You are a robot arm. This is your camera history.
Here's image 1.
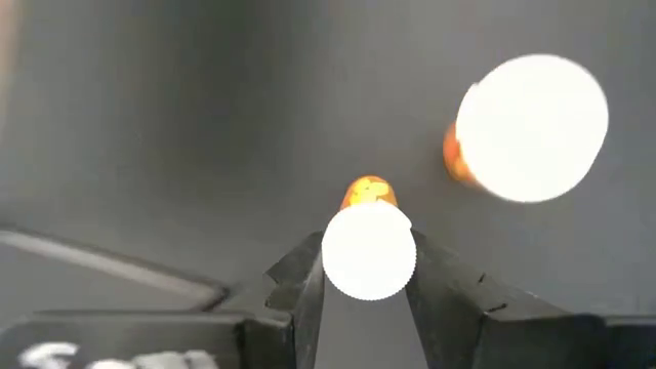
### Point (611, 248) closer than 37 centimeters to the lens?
yes

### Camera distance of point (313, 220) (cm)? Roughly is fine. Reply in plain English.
19 centimeters, roughly.

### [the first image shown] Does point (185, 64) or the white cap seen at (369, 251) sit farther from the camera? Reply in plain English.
Point (185, 64) lies farther out.

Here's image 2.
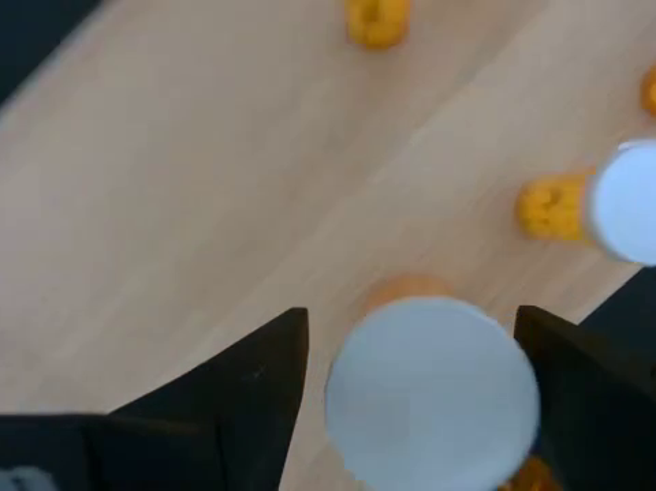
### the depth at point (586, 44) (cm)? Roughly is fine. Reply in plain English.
Maybe 14 centimeters.

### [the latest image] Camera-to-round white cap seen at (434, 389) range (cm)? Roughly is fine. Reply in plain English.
Estimated at 9 centimeters.

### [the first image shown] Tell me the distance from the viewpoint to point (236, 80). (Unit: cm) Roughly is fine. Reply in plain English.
About 20 centimeters.

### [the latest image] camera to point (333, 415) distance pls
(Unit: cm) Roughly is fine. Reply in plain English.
Somewhere near 9 centimeters.

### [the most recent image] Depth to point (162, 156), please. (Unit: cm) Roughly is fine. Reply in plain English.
16 centimeters or so.

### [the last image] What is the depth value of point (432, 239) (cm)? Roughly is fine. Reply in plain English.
It's about 15 centimeters away.

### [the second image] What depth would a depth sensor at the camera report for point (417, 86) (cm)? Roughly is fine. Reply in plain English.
15 centimeters or so.

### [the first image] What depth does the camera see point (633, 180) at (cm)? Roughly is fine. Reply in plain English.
Its depth is about 16 centimeters.

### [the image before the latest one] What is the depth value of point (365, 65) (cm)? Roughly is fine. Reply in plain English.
The camera is 18 centimeters from point (365, 65).

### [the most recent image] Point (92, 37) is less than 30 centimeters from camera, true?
yes

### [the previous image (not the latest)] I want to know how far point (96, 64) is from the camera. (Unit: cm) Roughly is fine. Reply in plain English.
About 22 centimeters.

